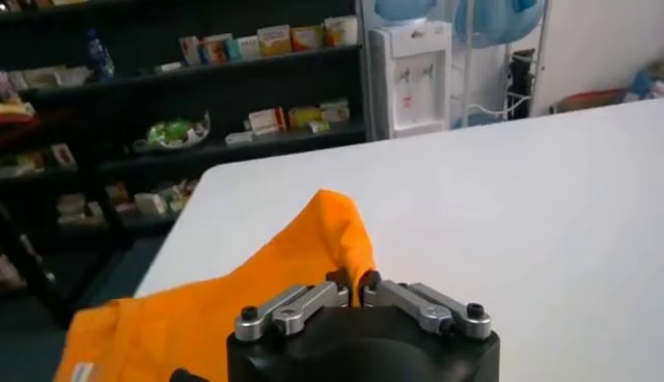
Question: Compute the norm of the vector from the spot at pixel <600, 44> to the spot at pixel <74, 295>.
1. 0.962 meters
2. 1.697 meters
3. 2.991 meters
4. 5.273 meters
Answer: 3.

Question: How much distance separates the camera from the spot at pixel <602, 154>?
1. 4.342 meters
2. 1.022 meters
3. 0.496 meters
4. 2.106 meters
Answer: 3.

Question: The spot at pixel <331, 226> — depth?
1. 0.431 meters
2. 0.261 meters
3. 1.176 meters
4. 0.712 meters
Answer: 2.

